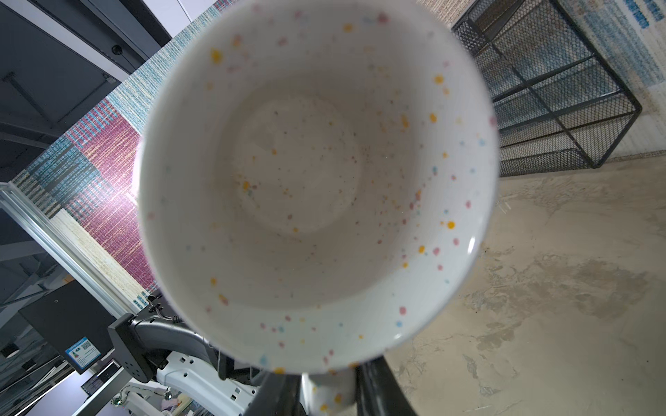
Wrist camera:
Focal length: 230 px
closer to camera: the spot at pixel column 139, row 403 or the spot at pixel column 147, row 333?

The spot at pixel column 147, row 333

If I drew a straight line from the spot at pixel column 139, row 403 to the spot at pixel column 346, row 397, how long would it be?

57.7 inches

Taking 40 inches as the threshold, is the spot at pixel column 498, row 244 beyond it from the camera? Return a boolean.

False

